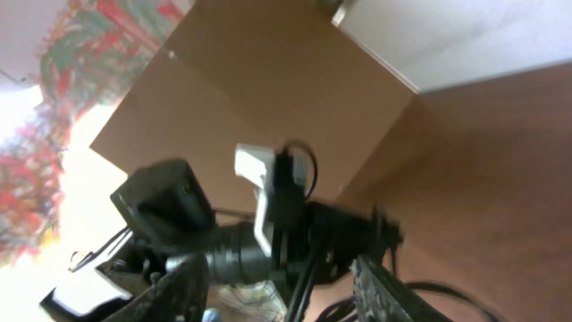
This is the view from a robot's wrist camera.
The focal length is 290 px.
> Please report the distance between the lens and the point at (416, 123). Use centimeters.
86.0
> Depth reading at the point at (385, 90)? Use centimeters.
97.2
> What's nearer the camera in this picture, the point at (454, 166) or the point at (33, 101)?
point at (454, 166)
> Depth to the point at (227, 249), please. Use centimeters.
25.0
